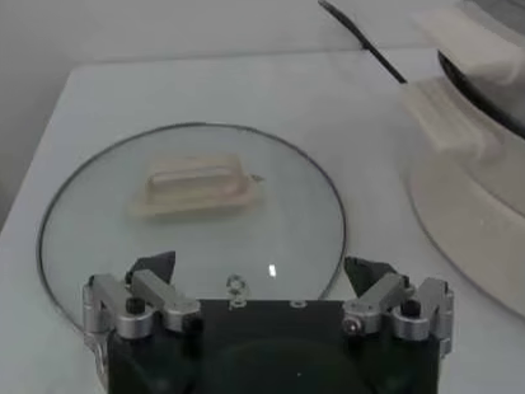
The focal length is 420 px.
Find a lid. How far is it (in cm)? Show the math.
Pixel: (212, 193)
Edge pixels: (40, 234), (340, 201)
Size in the image = sqrt((340 - 40)^2 + (234 - 201)^2) = 302 px
Real size ≈ 27.7 cm
Depth = focal length * real size / size in the image = 420 * 27.7 / 302 = 38.5 cm
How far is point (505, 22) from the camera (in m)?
0.246
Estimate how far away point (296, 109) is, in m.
0.521
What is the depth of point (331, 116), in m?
0.509
